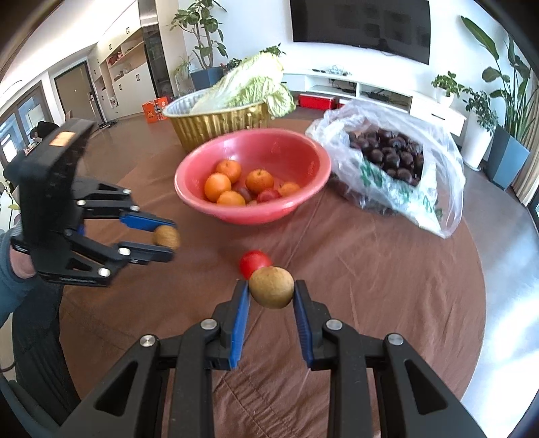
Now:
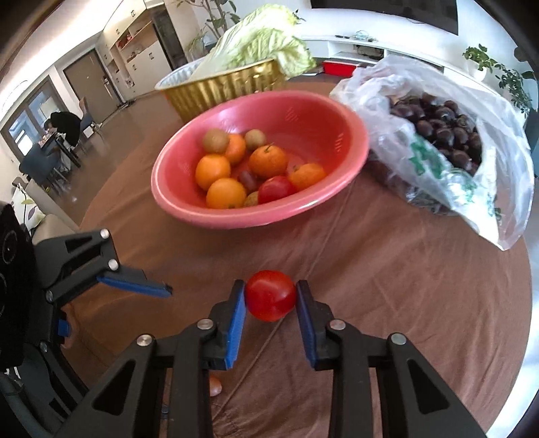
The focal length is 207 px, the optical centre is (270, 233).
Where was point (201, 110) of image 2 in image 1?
[202, 138]
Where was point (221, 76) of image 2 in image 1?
[223, 113]
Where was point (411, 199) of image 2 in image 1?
[364, 205]
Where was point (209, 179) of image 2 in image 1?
[216, 191]
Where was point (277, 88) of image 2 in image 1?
[264, 125]
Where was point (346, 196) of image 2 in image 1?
[316, 205]
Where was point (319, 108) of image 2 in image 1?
[297, 143]
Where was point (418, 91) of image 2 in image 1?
[375, 126]
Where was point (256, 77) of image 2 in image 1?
[249, 116]
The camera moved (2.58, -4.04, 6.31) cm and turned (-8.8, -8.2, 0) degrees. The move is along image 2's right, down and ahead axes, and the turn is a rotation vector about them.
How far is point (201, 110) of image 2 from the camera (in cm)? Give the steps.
In image 1: (202, 138)
Lens distortion: too large to triangulate
Depth by eye: about 25.3 cm
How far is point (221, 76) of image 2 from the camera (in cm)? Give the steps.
In image 1: (223, 113)
Lens distortion: too large to triangulate
Depth by eye: about 20.4 cm
